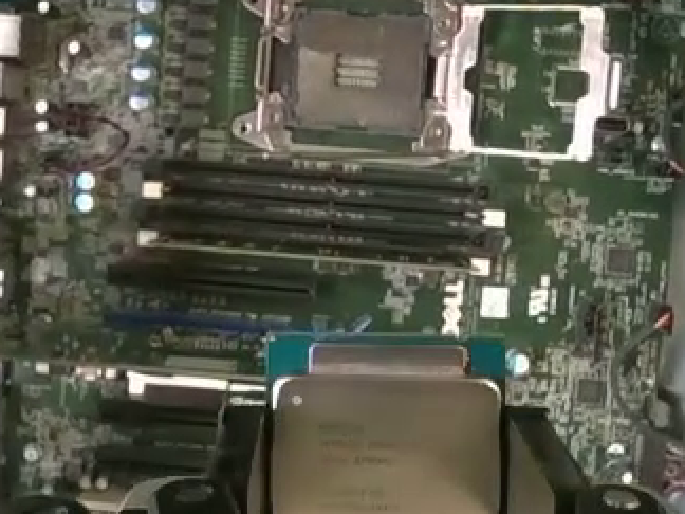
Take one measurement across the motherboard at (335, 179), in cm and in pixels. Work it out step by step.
Physical size ~ 28.8 cm
Edges: (9, 162), (670, 198)
Size in pixels = sqrt((670 - 9)**2 + (198 - 162)**2) = 662 px
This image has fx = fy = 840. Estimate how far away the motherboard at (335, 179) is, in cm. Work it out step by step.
Distance from the camera = focal length * physical size / size in pixels = 840 * 28.8 / 662 = 36.5 cm
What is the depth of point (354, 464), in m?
0.157
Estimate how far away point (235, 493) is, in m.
0.122
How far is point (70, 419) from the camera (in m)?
0.369
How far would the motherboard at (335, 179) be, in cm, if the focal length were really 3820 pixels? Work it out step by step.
Distance from the camera = focal length * physical size / size in pixels = 3820 * 28.8 / 662 = 166.2 cm
